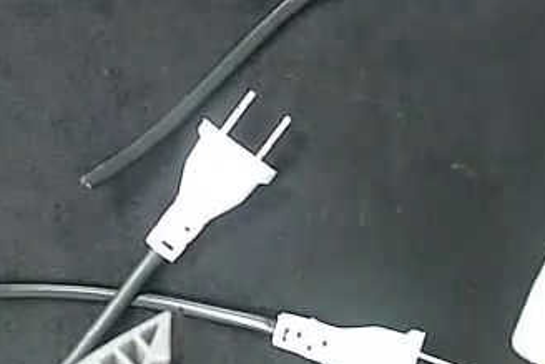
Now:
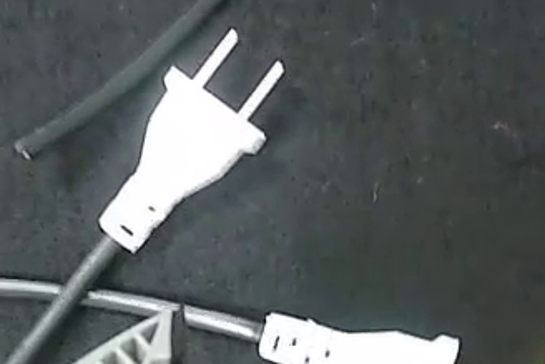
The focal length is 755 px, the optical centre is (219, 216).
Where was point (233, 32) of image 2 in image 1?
[251, 92]
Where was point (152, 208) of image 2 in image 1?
[187, 228]
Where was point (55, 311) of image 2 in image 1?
[110, 310]
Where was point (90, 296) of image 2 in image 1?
[139, 298]
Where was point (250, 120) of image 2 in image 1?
[264, 160]
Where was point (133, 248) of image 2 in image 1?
[172, 259]
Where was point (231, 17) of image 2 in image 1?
[249, 76]
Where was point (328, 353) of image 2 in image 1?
[325, 342]
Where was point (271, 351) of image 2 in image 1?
[281, 341]
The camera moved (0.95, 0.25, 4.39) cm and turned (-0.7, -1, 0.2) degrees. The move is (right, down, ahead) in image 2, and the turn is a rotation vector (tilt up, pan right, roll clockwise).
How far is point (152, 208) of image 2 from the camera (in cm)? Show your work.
In image 1: (187, 228)
Lens distortion: small
Corrected for the turn = (187, 228) rotated by (0.7, 1, -0.2) degrees = (200, 219)
Disparity in x = 200 − 152 = 48 px
Pixels from centre = 200 − 219 = -19 px
Depth = (focal length × move right − pixels from centre × move ahead) / disparity = (755 × 0.95 − (-19) × 4.39) / 48 = (717.25 − (-83.41)) / 48 = 800.66 / 48 = 16.7 cm
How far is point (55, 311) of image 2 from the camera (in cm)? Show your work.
In image 1: (110, 310)
Lens distortion: small
Corrected for the turn = (110, 310) rotated by (0.7, 1, -0.2) degrees = (124, 301)
Disparity in x = 124 − 55 = 69 px
Pixels from centre = 124 − 219 = -95 px
Depth = (focal length × move right − pixels from centre × move ahead) / disparity = (755 × 0.95 − (-95) × 4.39) / 69 = (717.25 − (-417.05)) / 69 = 1134.3 / 69 = 16.4 cm
